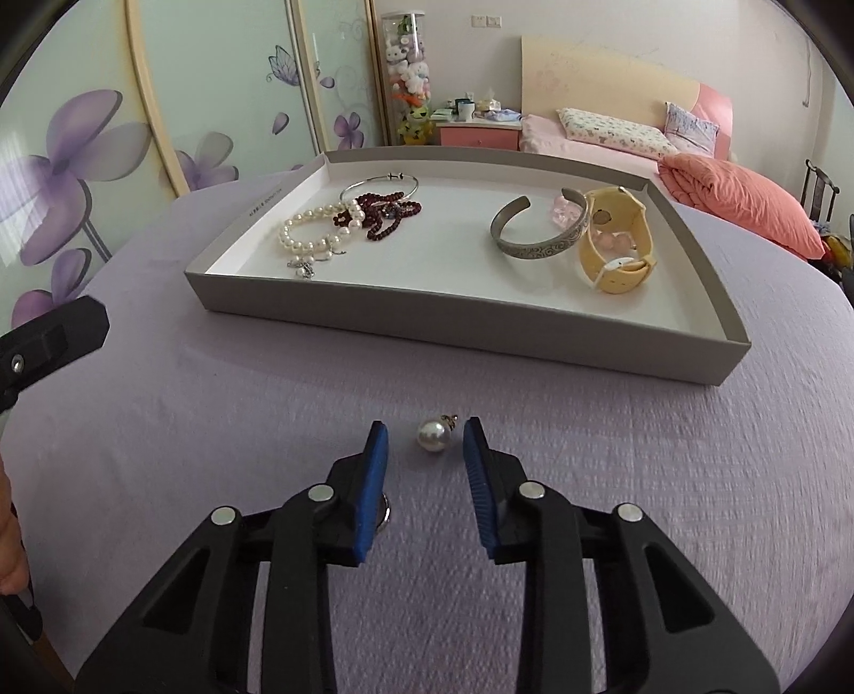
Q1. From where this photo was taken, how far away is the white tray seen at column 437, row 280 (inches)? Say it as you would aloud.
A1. Seven inches.

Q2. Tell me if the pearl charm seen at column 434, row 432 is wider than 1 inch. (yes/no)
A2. No.

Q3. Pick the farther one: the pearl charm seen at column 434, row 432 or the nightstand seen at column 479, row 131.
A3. The nightstand.

